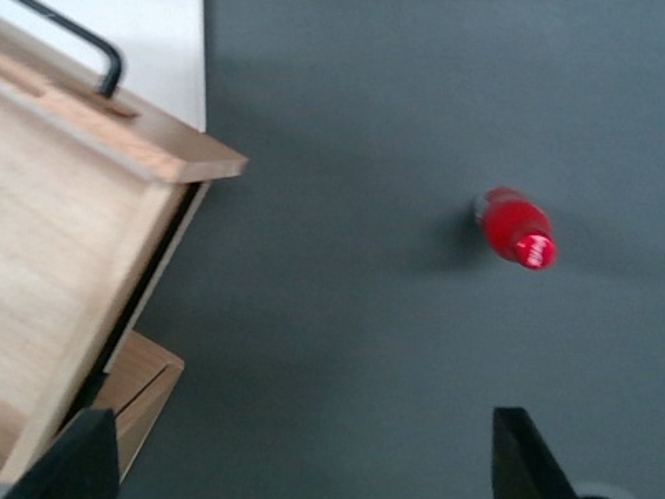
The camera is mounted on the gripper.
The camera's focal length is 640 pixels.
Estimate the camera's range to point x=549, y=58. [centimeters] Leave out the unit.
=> 60.2
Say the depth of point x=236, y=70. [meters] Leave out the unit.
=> 0.636
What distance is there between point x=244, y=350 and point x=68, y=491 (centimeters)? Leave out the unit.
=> 58.5
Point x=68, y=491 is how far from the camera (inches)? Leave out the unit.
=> 4.8
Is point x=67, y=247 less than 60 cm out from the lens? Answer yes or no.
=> yes
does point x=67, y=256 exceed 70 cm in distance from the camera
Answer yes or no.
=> no
